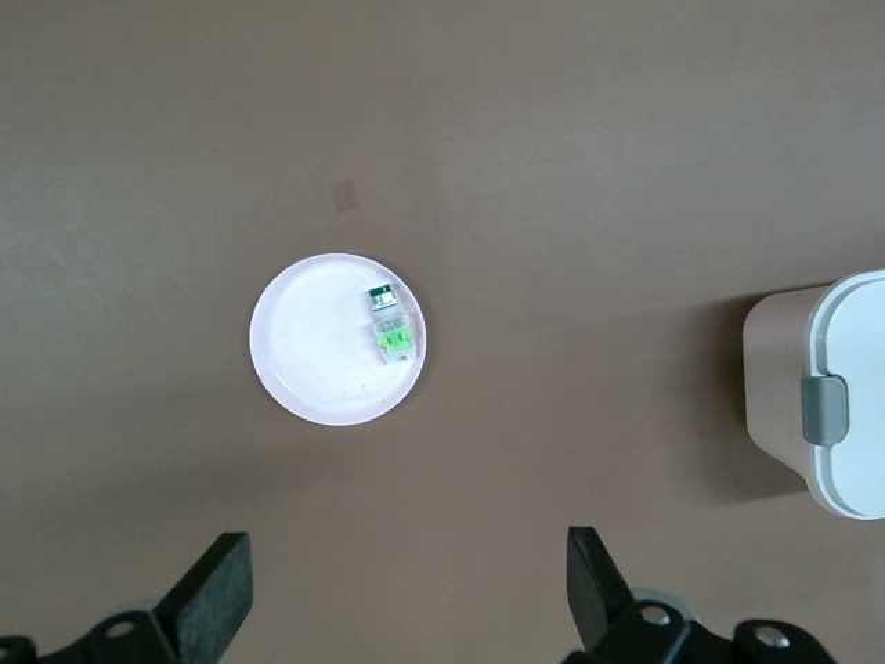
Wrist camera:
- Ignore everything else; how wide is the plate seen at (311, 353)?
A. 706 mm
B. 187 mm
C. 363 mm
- B
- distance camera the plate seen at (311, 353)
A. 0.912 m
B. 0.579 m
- B
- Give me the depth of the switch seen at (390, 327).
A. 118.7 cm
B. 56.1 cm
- B
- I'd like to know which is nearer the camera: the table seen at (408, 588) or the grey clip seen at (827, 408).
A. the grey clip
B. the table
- A
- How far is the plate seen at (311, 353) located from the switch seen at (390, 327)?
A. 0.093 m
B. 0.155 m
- A
